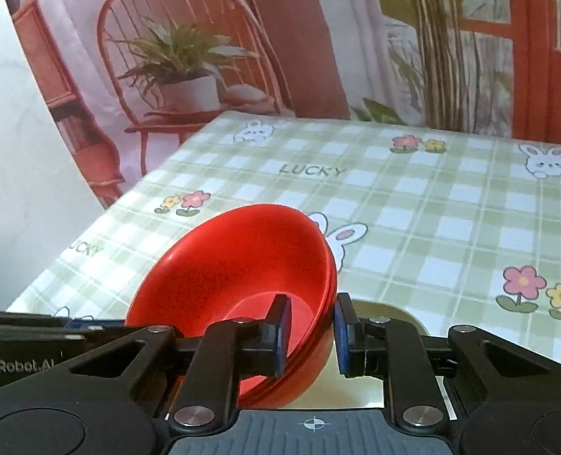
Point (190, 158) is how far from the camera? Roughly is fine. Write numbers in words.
Sixty-six centimetres.
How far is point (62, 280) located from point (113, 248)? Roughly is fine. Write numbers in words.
Nine centimetres.
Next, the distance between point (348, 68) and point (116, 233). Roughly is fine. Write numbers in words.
Forty-five centimetres.
